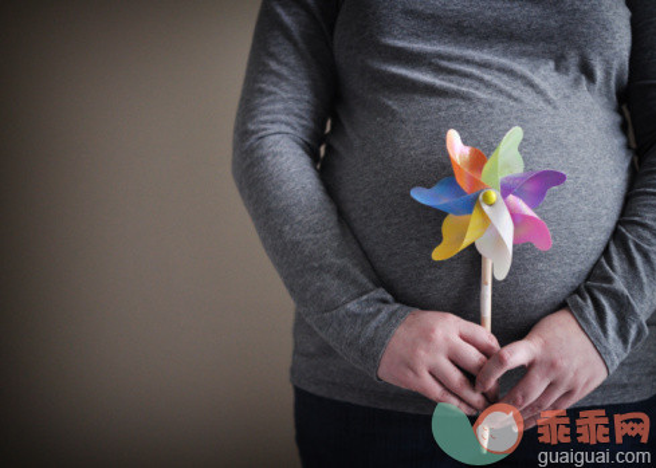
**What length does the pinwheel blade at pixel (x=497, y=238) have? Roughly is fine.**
~8 centimetres

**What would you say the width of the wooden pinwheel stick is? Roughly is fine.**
~1 centimetre

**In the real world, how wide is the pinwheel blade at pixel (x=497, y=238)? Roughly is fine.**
~4 centimetres

